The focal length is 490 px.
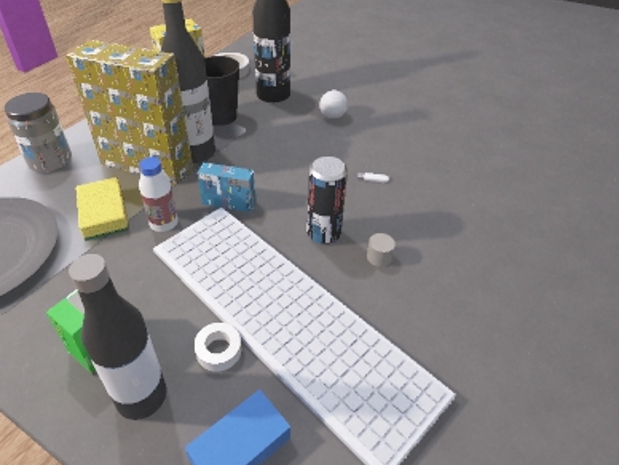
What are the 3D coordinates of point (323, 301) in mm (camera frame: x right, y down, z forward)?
(16, 90, 662)

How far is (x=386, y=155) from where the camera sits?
916 millimetres

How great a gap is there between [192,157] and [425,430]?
582 mm

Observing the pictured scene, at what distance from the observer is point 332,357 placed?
0.606 metres

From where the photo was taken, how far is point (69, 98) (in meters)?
2.189

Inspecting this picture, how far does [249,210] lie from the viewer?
2.610 feet

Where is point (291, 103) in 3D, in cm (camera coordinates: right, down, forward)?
(-4.2, -28.0, 103.9)

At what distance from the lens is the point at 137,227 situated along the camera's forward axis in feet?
2.518

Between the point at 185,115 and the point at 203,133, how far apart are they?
0.050 m

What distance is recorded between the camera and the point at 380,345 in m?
0.619

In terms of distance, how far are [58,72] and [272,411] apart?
2416 mm

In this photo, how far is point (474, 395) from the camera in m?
0.599

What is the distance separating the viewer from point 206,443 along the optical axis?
518mm

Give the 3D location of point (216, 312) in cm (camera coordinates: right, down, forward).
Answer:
(-12.6, 10.5, 65.3)

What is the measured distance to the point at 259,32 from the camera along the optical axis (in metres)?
0.934

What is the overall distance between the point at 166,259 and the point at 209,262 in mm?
64
